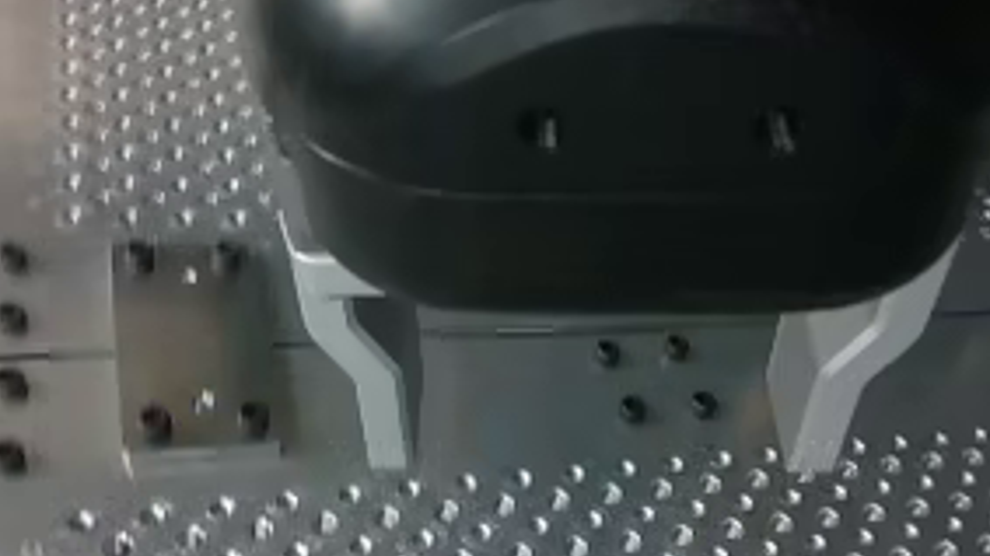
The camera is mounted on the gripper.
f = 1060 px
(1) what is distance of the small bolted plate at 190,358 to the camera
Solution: 36.5 centimetres
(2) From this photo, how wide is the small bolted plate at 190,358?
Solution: 5.1 centimetres
